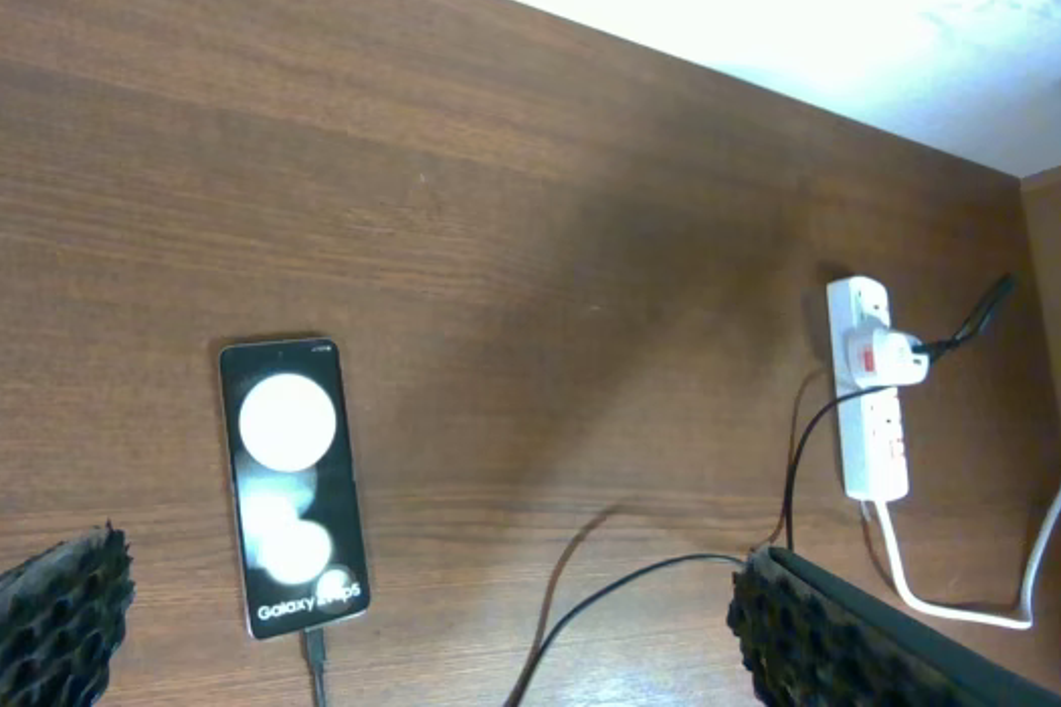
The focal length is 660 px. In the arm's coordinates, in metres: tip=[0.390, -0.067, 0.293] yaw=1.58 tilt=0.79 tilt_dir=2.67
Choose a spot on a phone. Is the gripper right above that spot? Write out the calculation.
Phone: at (279, 374)
Where the gripper would land: (212, 513)
Error right in the picture ≈ 0.031 m
Error up in the picture ≈ 0.080 m
Picture right, in the arm's axes = (cos(yaw), sin(yaw)) = (cos(1.58), sin(1.58)) = (-0.009, 1.000)
Picture up, in the arm's axes = (-sin(yaw), cos(yaw)) = (-1.000, -0.009)
Move = error right × picture right + error up × picture up = 0.031 × (-0.009, 1.000) + 0.080 × (-1.000, -0.009) = (-0.080, 0.030) m
New position = tip + move = (0.390, -0.067) + (-0.080, 0.030) = (0.310, -0.037) m
Length of the move = √((-0.080)² + 0.030²) = 0.085 m
Lined up (within 0.02 m)? 0.085 ≥ 0.02, so no
